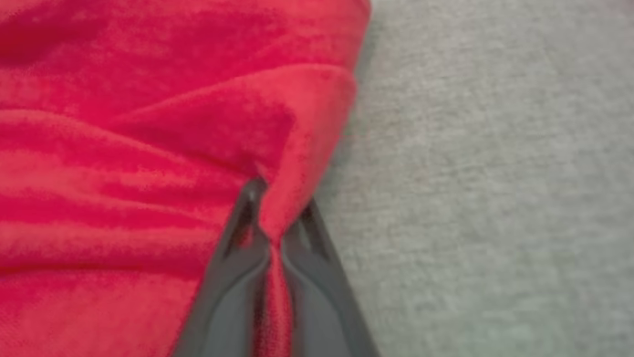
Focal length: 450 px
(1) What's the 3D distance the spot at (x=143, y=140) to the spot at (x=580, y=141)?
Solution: 104 mm
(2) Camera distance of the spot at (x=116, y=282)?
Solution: 92 mm
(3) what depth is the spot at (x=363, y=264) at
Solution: 99 mm
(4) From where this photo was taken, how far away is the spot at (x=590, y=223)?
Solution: 100 mm
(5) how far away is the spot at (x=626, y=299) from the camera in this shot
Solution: 92 mm
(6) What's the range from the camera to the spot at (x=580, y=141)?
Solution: 110 mm
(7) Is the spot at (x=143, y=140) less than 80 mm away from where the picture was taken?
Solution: no
